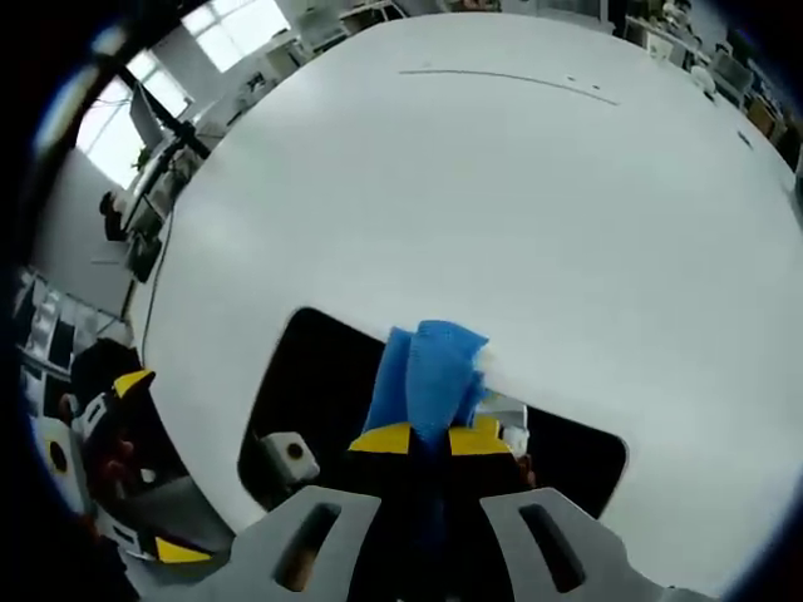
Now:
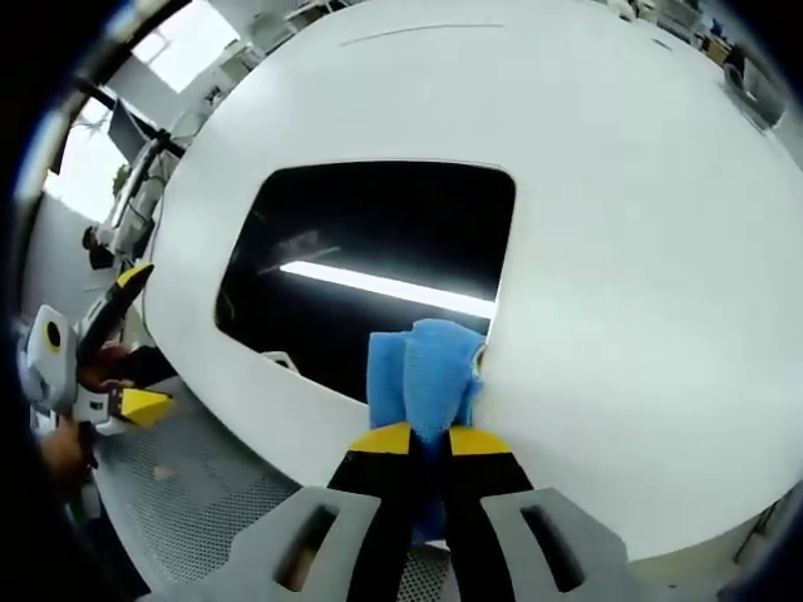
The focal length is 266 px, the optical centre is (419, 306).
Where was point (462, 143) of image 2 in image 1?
[584, 373]
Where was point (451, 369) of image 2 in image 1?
moved
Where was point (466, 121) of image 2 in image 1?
[595, 325]
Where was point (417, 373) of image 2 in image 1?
moved
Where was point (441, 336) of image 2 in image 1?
moved
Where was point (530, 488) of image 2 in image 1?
on the gripper
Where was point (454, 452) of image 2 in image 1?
on the gripper
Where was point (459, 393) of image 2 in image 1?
on the gripper
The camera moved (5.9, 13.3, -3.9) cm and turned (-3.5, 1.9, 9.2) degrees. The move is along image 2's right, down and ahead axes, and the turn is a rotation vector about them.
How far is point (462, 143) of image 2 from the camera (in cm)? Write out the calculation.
Same point in image 1: (584, 373)
Lens distortion: too large to triangulate
Estimated depth ≈ 16.5 cm
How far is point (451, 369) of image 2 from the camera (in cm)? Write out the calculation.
Same point in image 1: it moved, so can't triangulate
Estimated depth ≈ 10.4 cm
